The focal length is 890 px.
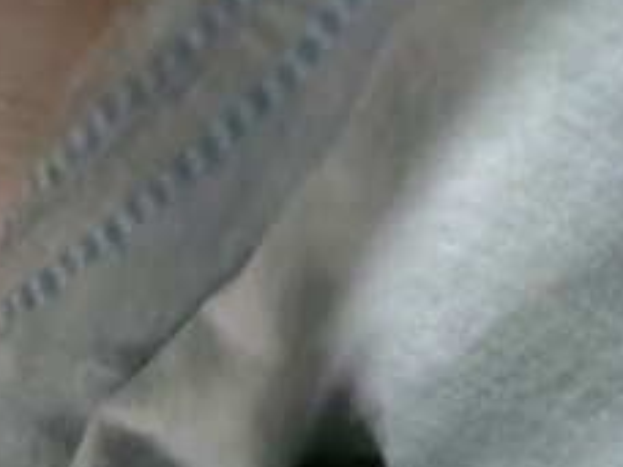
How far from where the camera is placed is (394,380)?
0.295 ft

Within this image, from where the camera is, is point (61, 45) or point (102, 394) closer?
point (61, 45)

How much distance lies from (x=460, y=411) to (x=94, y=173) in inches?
1.70

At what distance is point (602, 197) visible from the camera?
3.08 inches

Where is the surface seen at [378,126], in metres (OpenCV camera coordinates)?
(0.006, -0.009, 0.078)

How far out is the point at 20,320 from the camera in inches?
3.49

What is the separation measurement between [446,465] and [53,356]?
4.2 cm

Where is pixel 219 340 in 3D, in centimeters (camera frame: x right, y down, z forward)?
(-0.9, 1.0, 8.8)

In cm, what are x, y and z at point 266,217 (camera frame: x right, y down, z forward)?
(-0.4, -0.2, 8.2)

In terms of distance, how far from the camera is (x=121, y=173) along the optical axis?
8.0 cm

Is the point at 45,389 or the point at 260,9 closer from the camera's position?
the point at 260,9

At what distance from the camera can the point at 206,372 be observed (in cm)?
9.0

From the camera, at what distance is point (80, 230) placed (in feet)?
0.27

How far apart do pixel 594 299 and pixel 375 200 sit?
2.3cm

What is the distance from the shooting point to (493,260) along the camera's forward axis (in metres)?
0.08

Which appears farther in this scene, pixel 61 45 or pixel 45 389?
pixel 45 389

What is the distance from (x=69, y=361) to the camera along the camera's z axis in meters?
0.09

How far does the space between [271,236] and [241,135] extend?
0.01m

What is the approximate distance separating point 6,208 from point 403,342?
3.9cm

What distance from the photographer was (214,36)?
0.07 meters
